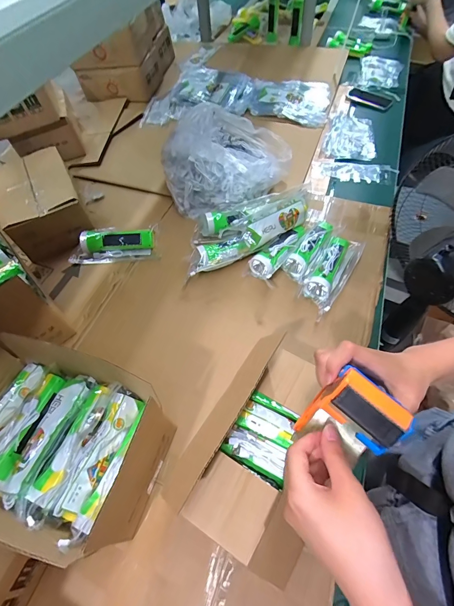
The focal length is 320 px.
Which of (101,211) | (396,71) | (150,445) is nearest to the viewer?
(150,445)

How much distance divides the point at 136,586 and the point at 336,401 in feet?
1.444

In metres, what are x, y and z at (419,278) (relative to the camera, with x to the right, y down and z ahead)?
(0.357, -0.045, 0.598)

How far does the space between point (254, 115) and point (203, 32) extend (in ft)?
2.778

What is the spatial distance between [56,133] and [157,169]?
1.083 ft

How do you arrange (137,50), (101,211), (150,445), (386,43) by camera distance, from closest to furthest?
1. (150,445)
2. (101,211)
3. (137,50)
4. (386,43)

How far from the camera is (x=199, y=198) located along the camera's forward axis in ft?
2.811

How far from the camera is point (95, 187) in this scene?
97.2 cm

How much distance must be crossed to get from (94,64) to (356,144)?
1.049 m

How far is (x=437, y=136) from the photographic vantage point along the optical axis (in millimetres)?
1521

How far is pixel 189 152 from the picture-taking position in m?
0.819

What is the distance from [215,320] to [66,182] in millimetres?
518

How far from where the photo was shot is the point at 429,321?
3.523 feet

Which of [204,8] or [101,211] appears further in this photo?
[204,8]

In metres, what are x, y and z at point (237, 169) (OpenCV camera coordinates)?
(0.027, -0.332, 0.801)

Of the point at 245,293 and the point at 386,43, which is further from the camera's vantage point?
the point at 386,43

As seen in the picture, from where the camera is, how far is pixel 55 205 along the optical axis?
0.756 m

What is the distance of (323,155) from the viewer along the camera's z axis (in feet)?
3.423

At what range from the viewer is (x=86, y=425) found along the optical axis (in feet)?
1.559

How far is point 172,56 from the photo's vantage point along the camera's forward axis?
1526 millimetres

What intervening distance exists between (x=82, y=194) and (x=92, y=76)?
68.9 cm

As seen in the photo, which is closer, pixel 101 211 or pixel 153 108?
pixel 101 211

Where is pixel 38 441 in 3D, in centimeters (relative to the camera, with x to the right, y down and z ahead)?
(-26.5, 19.5, 45.3)
